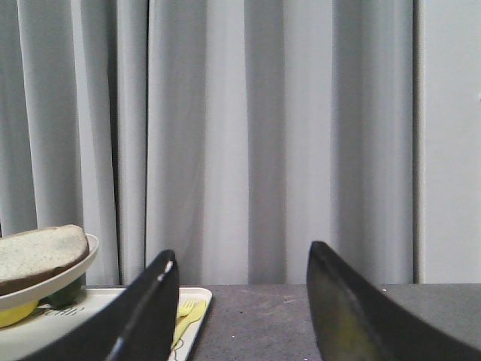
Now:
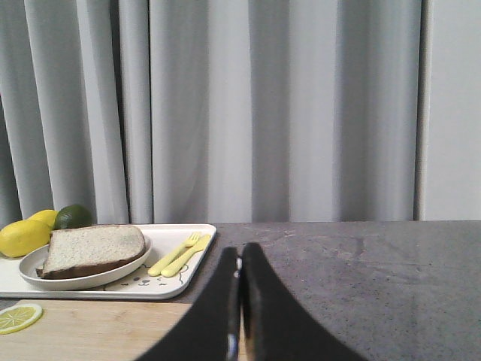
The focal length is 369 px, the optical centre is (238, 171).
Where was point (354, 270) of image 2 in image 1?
hidden
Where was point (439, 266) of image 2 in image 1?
hidden
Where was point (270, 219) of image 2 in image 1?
[267, 280]
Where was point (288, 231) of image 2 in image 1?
[287, 296]
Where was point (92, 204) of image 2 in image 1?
hidden
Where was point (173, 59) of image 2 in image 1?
[170, 119]
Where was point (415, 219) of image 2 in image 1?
[415, 281]
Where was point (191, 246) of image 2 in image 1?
[186, 315]
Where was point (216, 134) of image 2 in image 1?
[212, 193]
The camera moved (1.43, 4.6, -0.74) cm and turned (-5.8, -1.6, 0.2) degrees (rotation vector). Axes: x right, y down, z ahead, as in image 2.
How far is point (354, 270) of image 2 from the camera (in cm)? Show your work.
Match in image 1: hidden, so can't triangulate
Estimated depth ≈ 55.7 cm
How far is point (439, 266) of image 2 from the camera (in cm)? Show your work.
Match in image 1: hidden, so can't triangulate
Estimated depth ≈ 55.0 cm
